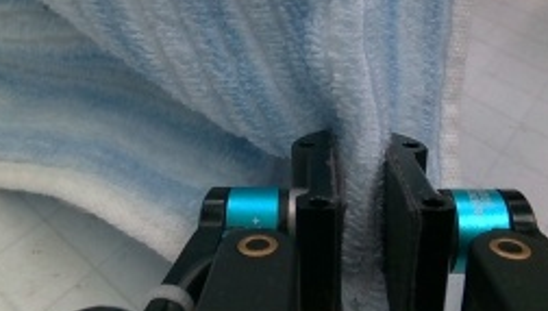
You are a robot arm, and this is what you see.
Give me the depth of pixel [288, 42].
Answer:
0.098m from the camera.
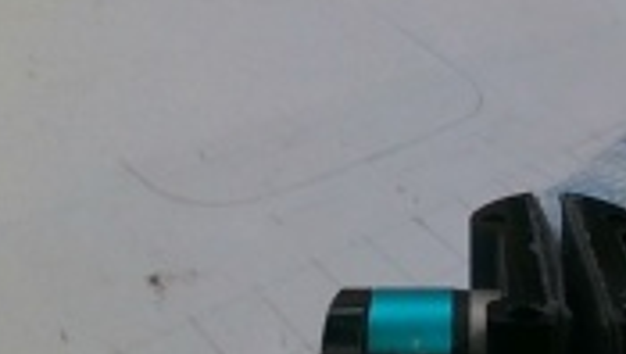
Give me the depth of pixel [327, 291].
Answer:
0.221m from the camera.
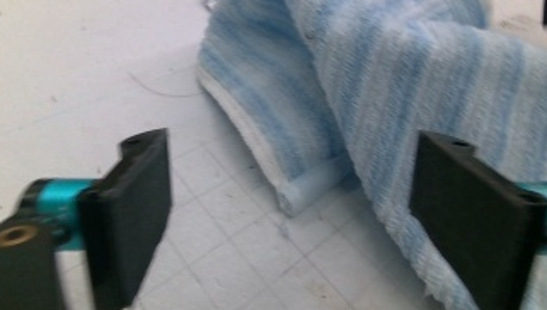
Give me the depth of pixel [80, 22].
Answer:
0.236m from the camera.
